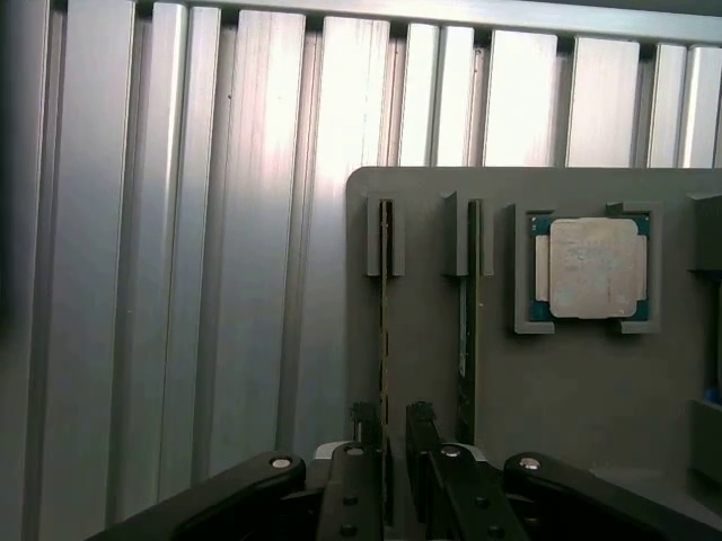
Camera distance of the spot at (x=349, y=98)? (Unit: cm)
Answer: Around 20.9 cm.
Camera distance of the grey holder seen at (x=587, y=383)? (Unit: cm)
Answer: Around 20.4 cm.
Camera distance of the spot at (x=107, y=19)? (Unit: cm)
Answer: Around 20.7 cm.
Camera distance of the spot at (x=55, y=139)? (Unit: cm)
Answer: Around 20.9 cm.
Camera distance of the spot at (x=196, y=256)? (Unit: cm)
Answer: Around 21.0 cm.
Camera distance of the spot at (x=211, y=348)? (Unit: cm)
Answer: Around 21.1 cm.
